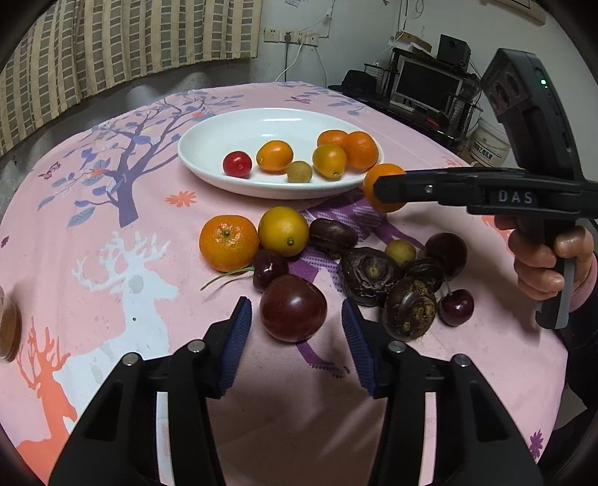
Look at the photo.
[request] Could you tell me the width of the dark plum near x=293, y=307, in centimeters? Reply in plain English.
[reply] A gripper closing on the dark plum near x=293, y=307 needs an opening of about 3.6 centimeters.
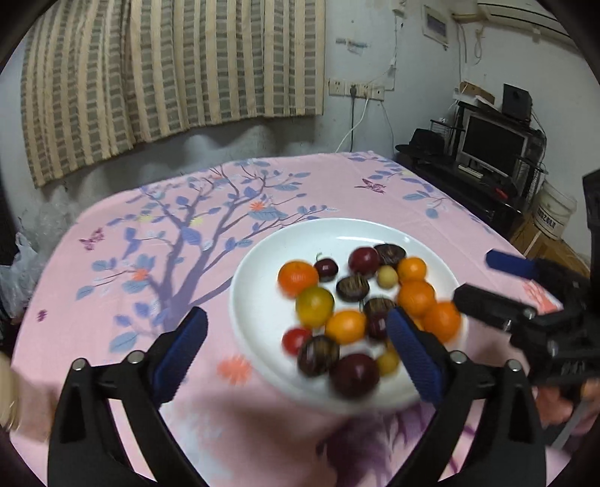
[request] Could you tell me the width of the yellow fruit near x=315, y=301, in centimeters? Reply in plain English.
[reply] A gripper closing on the yellow fruit near x=315, y=301 needs an opening of about 3.6 centimeters.
